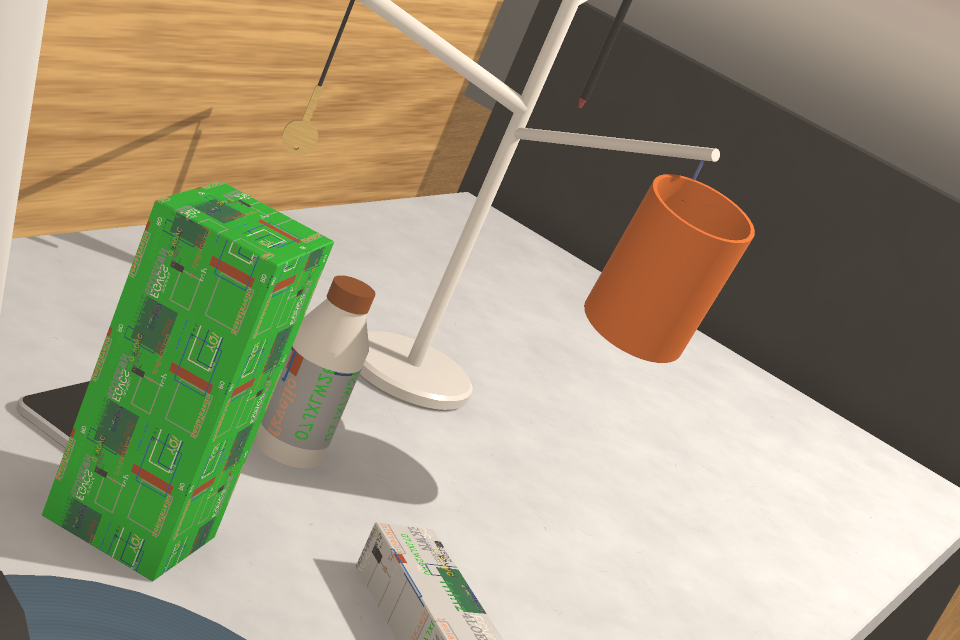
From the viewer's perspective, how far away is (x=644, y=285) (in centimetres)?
110.3

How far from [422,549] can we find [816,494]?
561 millimetres

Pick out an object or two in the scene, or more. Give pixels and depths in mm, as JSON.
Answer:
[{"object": "box", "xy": [185, 375], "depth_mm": 907}, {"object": "mug", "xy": [668, 268], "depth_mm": 1092}]

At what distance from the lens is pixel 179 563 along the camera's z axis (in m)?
0.972

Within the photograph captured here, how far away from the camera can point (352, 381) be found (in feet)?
3.687

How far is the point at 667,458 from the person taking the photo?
141.5 centimetres

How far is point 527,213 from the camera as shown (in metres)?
1.854

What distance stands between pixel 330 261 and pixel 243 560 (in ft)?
1.800

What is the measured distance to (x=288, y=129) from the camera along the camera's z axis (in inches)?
49.26

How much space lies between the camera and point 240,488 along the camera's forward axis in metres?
1.079

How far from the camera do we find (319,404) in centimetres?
111.7

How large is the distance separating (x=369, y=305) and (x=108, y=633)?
0.322 metres

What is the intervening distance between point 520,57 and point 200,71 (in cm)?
46.8

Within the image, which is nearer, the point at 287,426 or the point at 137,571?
the point at 137,571

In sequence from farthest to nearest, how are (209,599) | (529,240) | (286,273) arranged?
(529,240)
(209,599)
(286,273)

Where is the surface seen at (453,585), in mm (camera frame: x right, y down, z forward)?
(-16, 159, 1003)

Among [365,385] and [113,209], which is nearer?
[365,385]

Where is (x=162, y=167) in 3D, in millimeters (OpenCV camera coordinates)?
(-285, -137, 1503)
